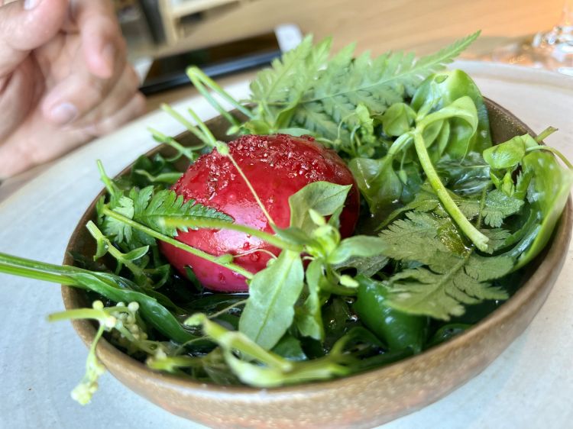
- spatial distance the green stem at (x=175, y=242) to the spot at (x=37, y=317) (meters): 0.065
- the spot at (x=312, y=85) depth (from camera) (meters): 0.246
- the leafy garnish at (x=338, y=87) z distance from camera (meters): 0.242
